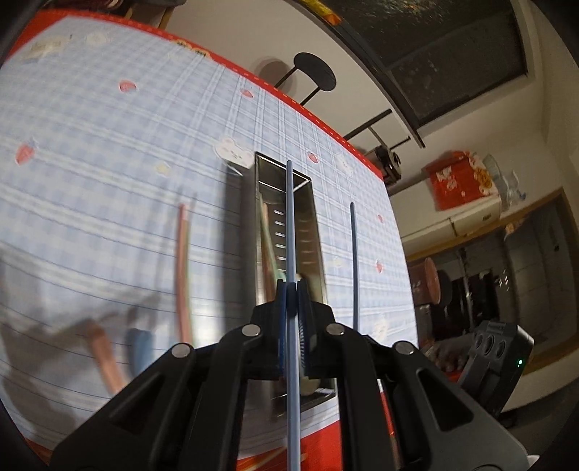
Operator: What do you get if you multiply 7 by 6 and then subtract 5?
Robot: 37
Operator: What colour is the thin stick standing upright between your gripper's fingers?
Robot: Light blue
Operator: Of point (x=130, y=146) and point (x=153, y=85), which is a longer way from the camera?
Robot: point (x=153, y=85)
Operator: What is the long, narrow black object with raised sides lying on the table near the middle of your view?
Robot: It is a long, open tray or box.
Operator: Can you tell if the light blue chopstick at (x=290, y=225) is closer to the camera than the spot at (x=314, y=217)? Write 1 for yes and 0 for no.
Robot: 1
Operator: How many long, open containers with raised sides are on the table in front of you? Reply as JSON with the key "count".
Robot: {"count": 1}
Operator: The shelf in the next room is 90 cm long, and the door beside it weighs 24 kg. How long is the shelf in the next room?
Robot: 90 cm
